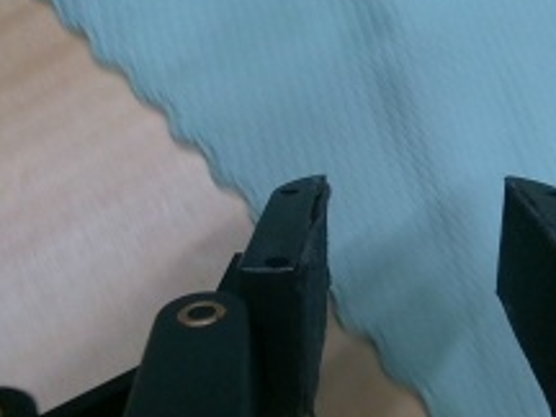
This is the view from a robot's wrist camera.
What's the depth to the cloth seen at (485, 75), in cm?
13.7 cm

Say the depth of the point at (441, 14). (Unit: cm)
14.3 cm

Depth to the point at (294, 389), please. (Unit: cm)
7.4 cm

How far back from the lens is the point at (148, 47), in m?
0.139 m

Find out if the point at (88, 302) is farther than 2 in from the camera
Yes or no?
yes

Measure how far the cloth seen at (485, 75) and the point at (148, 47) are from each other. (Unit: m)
0.084 m

